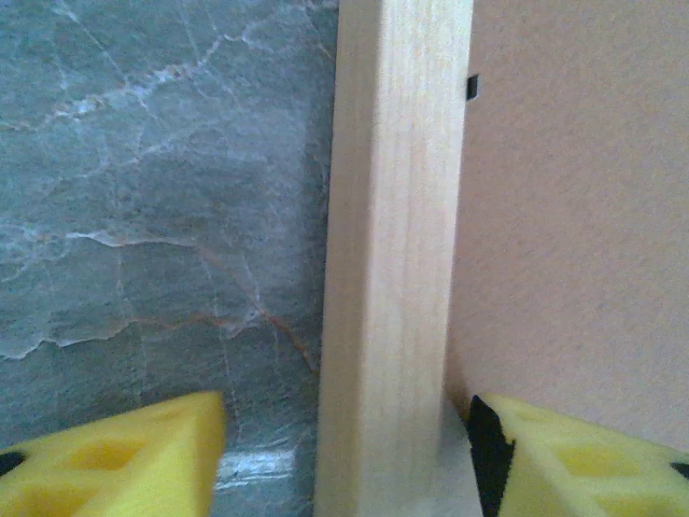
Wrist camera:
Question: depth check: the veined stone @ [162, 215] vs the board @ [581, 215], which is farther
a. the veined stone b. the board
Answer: b

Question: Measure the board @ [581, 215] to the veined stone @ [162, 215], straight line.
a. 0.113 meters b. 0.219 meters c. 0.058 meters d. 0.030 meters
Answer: a

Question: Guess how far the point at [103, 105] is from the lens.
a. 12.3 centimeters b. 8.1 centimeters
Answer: b

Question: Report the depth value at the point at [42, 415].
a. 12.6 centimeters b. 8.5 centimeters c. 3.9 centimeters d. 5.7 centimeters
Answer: b

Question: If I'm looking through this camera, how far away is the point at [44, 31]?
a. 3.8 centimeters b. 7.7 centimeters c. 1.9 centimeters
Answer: b

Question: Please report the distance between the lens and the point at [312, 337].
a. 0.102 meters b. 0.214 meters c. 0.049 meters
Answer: a

